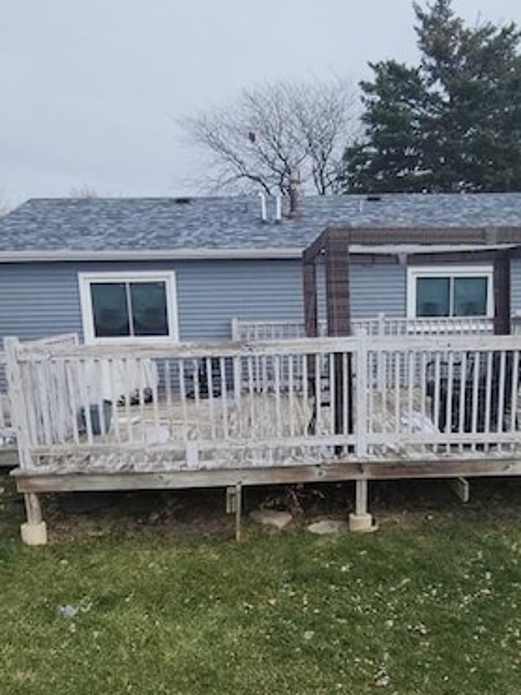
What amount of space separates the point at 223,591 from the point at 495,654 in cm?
182

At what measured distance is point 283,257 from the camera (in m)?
11.9

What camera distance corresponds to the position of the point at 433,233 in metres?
5.97

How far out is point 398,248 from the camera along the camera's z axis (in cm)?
702

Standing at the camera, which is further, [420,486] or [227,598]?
[420,486]

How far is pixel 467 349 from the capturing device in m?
5.27

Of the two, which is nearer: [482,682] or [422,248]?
[482,682]

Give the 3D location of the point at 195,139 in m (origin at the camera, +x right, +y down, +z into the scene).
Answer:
(-2.79, -9.08, 32.15)

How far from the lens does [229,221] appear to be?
1333 cm

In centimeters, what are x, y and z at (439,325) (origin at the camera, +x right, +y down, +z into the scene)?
(285, -31, 1063)

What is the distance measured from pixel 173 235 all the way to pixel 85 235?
157 centimetres

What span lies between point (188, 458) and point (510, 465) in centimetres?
269

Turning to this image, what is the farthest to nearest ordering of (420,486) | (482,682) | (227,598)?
(420,486), (227,598), (482,682)

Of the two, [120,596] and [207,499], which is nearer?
[120,596]

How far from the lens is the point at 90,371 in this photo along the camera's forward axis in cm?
612

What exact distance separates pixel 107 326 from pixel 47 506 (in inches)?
233

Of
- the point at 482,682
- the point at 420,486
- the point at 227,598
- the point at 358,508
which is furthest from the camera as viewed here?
the point at 420,486

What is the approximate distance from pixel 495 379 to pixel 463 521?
2.08 m

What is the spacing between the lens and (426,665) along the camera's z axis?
3427 mm

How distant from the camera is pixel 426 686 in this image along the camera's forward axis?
128 inches

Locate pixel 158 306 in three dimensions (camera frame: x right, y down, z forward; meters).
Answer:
(-1.75, -0.64, 12.10)

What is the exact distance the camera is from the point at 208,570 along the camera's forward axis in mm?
4750

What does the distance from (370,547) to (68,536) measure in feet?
8.37
